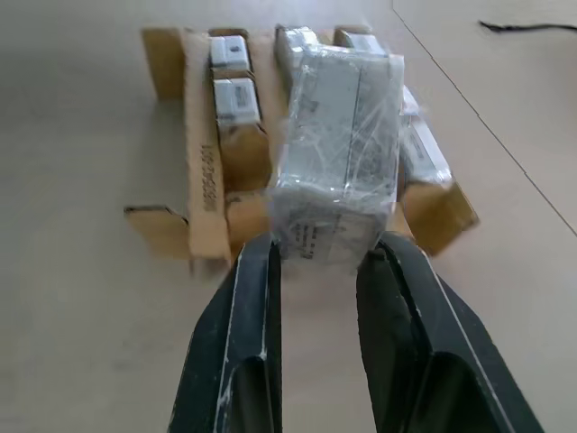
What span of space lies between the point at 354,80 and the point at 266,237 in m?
0.045

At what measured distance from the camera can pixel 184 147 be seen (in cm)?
23.3

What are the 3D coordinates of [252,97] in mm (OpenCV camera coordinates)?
(-17, -64, 193)

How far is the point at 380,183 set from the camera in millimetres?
75

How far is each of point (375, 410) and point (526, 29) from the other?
426 mm

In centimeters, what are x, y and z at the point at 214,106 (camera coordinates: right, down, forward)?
(-4.0, -6.2, 20.4)

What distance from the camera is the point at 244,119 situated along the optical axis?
0.182 metres

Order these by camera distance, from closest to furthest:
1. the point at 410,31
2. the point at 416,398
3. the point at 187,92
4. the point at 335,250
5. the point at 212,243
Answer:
the point at 416,398
the point at 335,250
the point at 212,243
the point at 187,92
the point at 410,31

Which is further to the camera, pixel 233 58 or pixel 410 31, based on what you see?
pixel 410 31

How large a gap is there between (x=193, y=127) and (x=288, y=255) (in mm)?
130

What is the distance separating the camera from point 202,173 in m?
0.178

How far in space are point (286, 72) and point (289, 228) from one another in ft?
0.551

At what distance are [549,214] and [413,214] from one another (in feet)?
0.360

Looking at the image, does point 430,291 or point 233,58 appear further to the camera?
point 233,58

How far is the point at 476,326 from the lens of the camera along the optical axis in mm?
61

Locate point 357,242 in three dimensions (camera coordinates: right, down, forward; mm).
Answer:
(17, 6, 81)

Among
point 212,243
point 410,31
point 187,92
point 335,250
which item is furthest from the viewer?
point 410,31

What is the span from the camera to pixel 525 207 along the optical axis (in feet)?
0.736

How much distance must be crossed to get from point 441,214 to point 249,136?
0.104m

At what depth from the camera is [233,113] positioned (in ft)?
0.604

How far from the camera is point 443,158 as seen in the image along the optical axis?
7.08 inches

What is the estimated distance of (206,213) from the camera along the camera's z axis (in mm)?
164

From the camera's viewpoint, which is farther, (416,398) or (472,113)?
(472,113)
